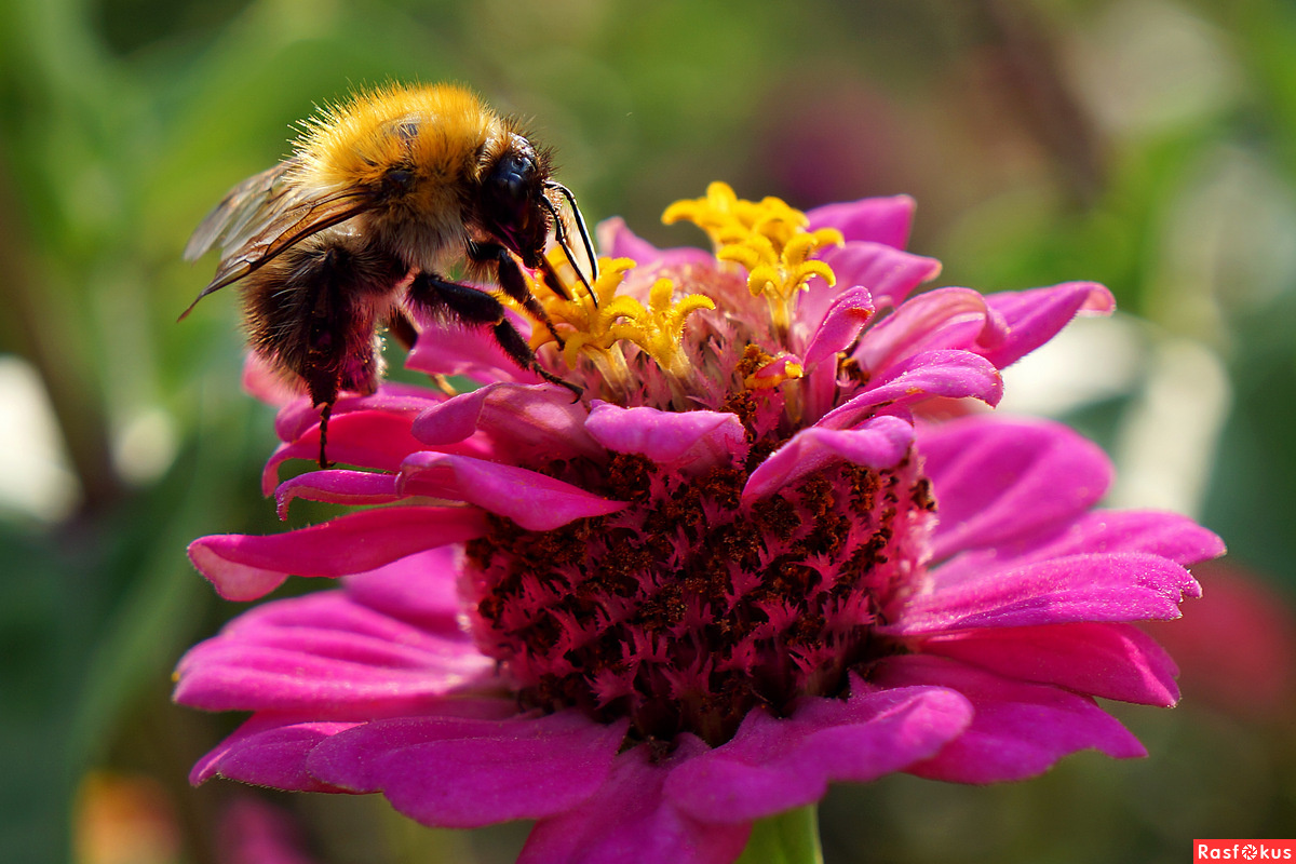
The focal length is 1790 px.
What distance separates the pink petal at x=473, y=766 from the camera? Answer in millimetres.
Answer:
67 mm
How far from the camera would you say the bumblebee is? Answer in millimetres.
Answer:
78 mm
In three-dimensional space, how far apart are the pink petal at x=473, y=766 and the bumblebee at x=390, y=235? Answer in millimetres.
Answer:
24 mm
